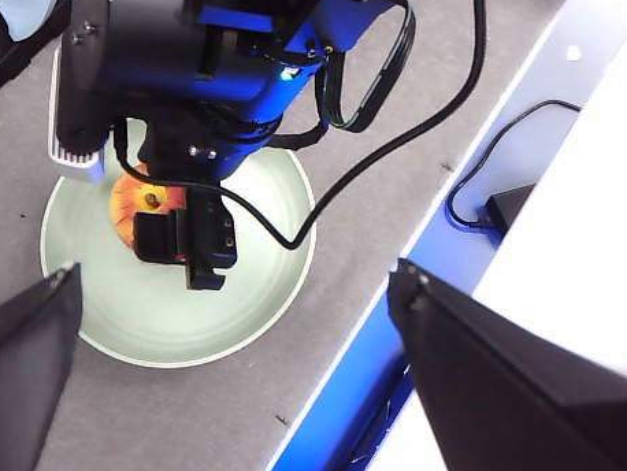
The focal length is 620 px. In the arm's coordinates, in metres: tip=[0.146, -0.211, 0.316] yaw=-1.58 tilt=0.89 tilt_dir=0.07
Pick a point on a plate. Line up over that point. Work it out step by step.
Plate: at (262, 279)
Where the gripper would land: (290, 439)
Gap right in the picture ≈ -0.014 m
Gap up in the picture ≈ 0.102 m
Picture right, in the arm's axes = (cos(yaw), sin(yaw)) = (cos(-1.58), sin(-1.58)) = (-0.009, -1.000)
Picture up, in the arm's axes = (-sin(yaw), cos(yaw)) = (1.000, -0.009)
Move = gap right × picture right + gap up × picture up = -0.014 × (-0.009, -1.000) + 0.102 × (1.000, -0.009) = (0.102, 0.013) m
New position = tip + move = (0.146, -0.211) + (0.102, 0.013) = (0.248, -0.198) m
Distance to move = √(0.102² + 0.013²) = 0.103 m
Already lined up (within 0.02 m)? 0.103 ≥ 0.02, so no
